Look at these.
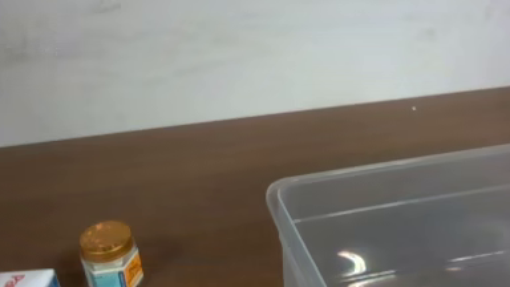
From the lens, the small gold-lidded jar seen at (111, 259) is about 307 mm away.
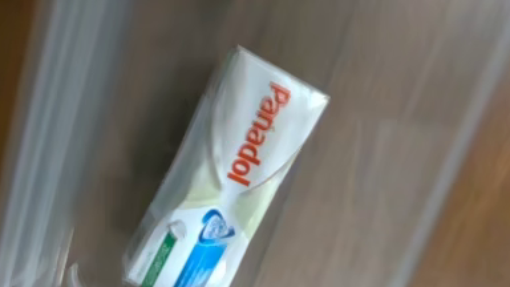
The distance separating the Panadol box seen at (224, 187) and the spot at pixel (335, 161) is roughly 80 mm.
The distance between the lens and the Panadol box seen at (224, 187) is 197 mm.
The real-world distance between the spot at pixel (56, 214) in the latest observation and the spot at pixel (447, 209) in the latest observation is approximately 230 mm.
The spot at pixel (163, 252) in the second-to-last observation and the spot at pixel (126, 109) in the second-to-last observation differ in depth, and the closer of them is the spot at pixel (163, 252) in the second-to-last observation.
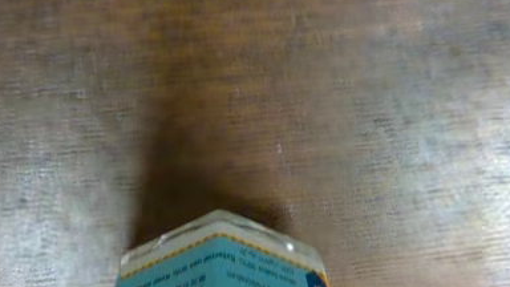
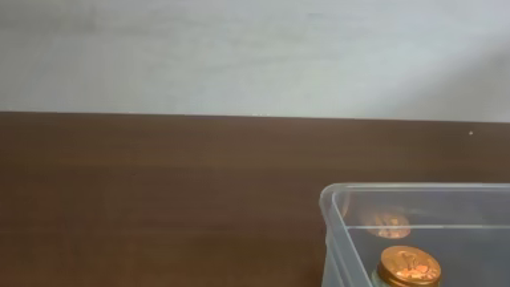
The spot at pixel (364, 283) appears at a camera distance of 213 mm.
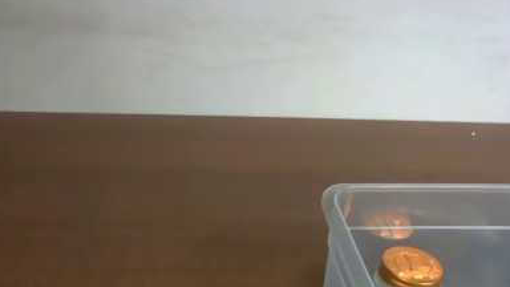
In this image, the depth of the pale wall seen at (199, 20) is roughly 573 mm.
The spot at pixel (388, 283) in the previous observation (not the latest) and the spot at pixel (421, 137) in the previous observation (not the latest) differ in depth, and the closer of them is the spot at pixel (388, 283) in the previous observation (not the latest).
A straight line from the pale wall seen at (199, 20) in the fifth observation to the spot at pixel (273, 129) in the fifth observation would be 175 mm long.
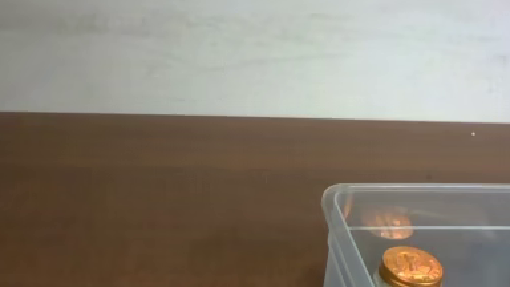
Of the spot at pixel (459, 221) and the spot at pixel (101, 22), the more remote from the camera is the spot at pixel (101, 22).
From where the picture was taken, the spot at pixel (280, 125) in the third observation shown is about 82 mm away.
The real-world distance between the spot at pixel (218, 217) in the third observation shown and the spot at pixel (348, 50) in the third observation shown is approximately 39 mm.
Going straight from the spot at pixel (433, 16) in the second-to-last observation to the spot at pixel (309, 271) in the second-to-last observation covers 419 mm.
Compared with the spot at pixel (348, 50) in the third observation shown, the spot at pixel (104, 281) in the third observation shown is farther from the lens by 22 mm.
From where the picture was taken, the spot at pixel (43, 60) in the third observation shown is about 71 mm away.
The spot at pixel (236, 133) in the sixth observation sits 582 mm from the camera.
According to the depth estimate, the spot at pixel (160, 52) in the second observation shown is 218 mm from the camera.
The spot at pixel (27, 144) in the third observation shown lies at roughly 78 mm from the camera.
